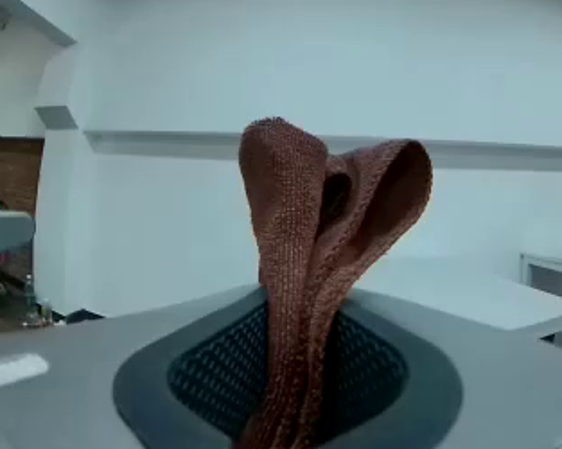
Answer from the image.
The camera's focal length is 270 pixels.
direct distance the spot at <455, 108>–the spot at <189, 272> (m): 1.95
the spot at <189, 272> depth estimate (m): 1.74
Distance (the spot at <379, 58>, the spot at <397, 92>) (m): 0.25
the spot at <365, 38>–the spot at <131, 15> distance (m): 1.76
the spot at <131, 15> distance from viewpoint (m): 1.53
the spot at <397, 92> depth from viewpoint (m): 1.37
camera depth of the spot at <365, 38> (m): 1.36
